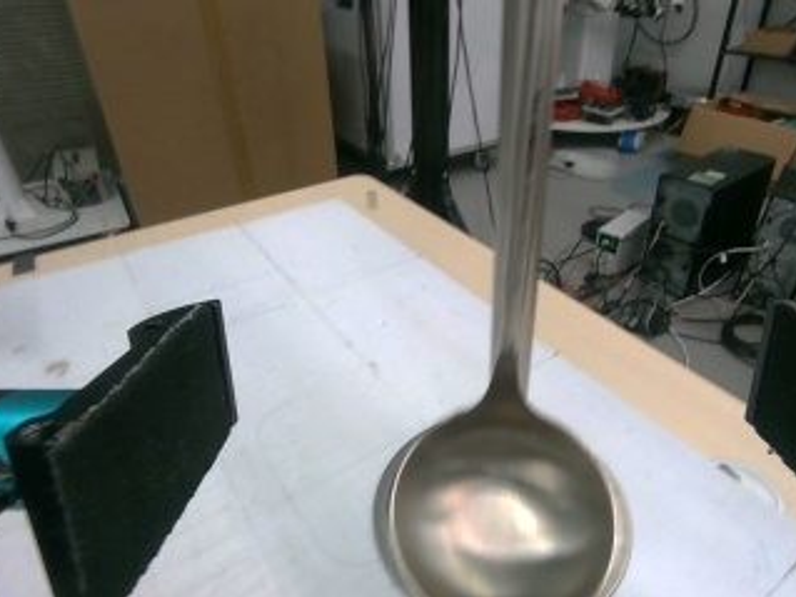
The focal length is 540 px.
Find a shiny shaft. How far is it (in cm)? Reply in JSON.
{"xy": [522, 201], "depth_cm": 19.9}
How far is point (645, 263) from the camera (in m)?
1.702
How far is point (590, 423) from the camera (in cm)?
37.1
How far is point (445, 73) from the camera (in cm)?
138.4
